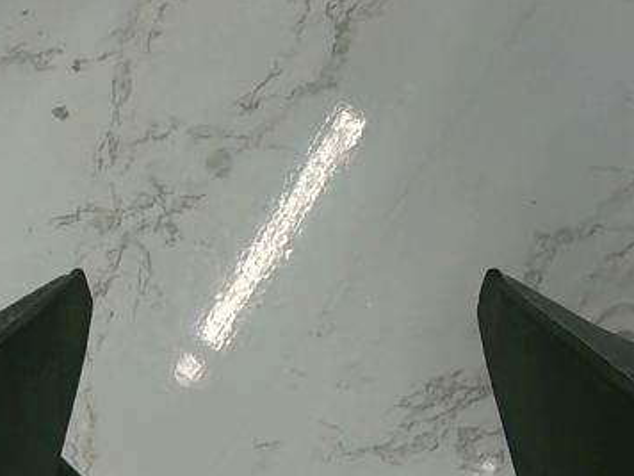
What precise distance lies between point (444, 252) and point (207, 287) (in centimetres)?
11.0

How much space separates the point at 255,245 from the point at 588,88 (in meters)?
0.154

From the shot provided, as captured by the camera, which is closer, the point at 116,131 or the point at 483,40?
the point at 483,40

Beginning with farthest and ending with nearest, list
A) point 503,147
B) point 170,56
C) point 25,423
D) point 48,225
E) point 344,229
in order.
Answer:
point 48,225, point 170,56, point 344,229, point 503,147, point 25,423

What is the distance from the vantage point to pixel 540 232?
281 mm

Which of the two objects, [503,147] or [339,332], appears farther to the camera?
[339,332]

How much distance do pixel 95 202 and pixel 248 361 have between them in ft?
0.360

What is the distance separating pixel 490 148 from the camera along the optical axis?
0.937ft

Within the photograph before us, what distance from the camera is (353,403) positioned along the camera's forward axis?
12.00 inches

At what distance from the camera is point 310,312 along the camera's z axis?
31.0 centimetres

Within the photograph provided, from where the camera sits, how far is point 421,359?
29.6cm

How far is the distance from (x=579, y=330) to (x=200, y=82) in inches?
9.77

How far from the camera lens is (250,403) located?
0.319 meters

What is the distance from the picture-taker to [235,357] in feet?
1.052

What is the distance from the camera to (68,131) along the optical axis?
0.345 m

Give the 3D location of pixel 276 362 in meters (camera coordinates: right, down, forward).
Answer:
(-0.018, 0.055, 0.315)

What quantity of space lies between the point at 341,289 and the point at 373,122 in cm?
7.4

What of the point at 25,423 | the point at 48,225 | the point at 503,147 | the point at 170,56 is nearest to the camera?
the point at 25,423

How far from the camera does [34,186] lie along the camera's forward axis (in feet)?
1.154

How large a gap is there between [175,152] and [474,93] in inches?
5.49

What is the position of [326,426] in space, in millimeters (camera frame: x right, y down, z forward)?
(4, 82, 309)

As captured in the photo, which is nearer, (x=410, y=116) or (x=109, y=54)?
(x=410, y=116)

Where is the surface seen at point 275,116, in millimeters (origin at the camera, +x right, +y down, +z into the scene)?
(-19, -55, 312)
